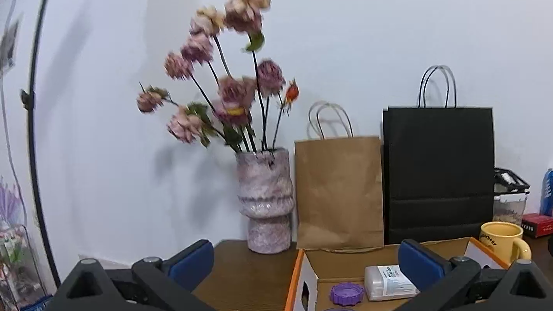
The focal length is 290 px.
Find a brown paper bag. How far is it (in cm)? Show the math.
Position in the image: (337, 171)
Opposite edges: (296, 194), (382, 192)
Span in the image = sqrt((382 - 296)^2 + (194 - 192)^2) = 86 px
Physical span ≈ 20.5 cm
Distance = focal length * physical span / span in the image = 290 * 20.5 / 86 = 69.1 cm
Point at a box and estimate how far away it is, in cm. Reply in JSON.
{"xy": [536, 226], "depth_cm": 55.8}
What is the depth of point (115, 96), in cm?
80.6
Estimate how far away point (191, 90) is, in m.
0.761
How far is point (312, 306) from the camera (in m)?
0.413
